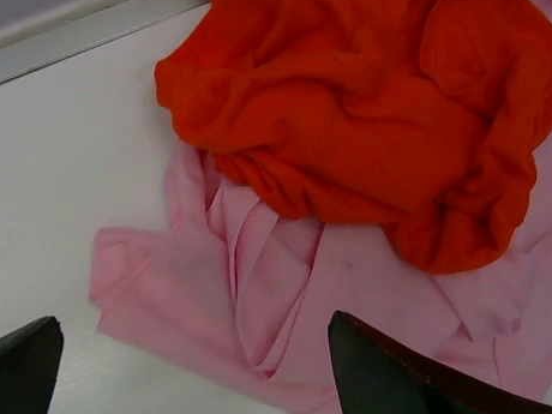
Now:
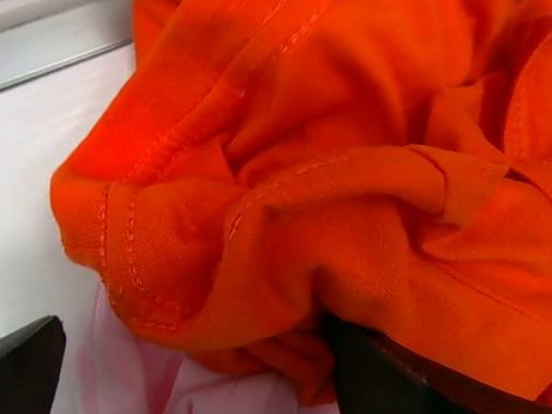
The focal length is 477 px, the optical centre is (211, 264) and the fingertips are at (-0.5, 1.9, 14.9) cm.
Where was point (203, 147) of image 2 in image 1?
[243, 56]
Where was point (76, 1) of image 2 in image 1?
out of view
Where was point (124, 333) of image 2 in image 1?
[197, 158]
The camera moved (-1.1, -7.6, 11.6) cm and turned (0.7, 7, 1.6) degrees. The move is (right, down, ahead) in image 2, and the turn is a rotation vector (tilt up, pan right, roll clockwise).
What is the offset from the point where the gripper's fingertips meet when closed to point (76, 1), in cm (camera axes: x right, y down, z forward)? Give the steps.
Match in image 1: out of view, so can't triangulate
Depth by eye: about 16.8 cm
Right of the camera = (x - centre x) * depth / focal length = (76 - 211) * 16.8 / 477 = -4.8 cm
Down from the camera = (y - centre y) * depth / focal length = (1 - 264) * 16.8 / 477 = -9.3 cm
From the fingertips = (right, down, depth) - fingertips = (-4.8, -9.3, 16.8) - (-0.5, 1.9, 14.9) = (-4.3, -11.2, 1.9) cm
Between the fingers? no
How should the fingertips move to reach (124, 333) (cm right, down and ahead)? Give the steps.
Match in image 1: (197, 158)
Lens distortion: small
With the camera's turn undone = (197, 158) rotated by (-0.7, -7, -1.6) degrees = (135, 164)
Disparity in y = 164 - 333 = -169 px
Pixels from centre = 164 - 264 = -100 px
Depth = (focal length * move down - pixels from centre * move ahead) / disparity = (477 * (-7.6) - (-100) * 11.6) / (-169) = (-3625.2 - (-1160)) / (-169) = -2465.2 / (-169) = 14.6 cm
Right of the camera = (x - centre x) * depth / focal length = (124 - 211) * 14.6 / 477 = -2.7 cm
Down from the camera = (y - centre y) * depth / focal length = (333 - 264) * 14.6 / 477 = 2.1 cm
From the fingertips = (right, down, depth) - fingertips = (-2.7, 2.1, 14.6) - (-0.5, 1.9, 14.9) = (-2.2, 0.2, -0.3) cm
Between the fingers? maybe
